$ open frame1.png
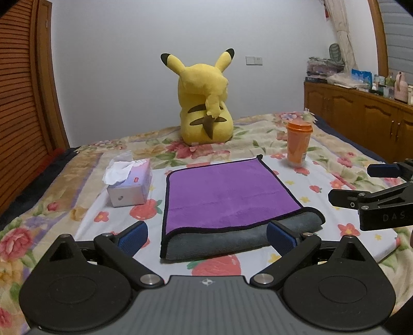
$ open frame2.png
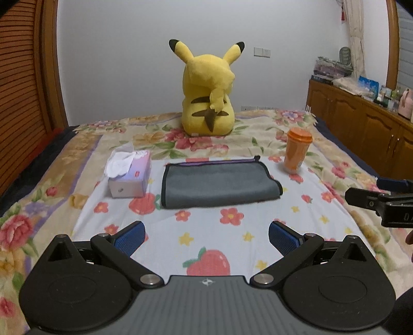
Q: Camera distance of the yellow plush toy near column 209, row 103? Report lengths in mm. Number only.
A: 748
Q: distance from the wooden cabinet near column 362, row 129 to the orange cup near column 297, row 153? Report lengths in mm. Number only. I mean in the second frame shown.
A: 1173
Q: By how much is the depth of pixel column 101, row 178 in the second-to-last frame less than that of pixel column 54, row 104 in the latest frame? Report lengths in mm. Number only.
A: 653
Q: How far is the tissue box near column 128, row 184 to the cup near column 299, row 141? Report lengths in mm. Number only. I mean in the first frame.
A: 470
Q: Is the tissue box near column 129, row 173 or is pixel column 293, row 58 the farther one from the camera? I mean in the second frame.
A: pixel column 293, row 58
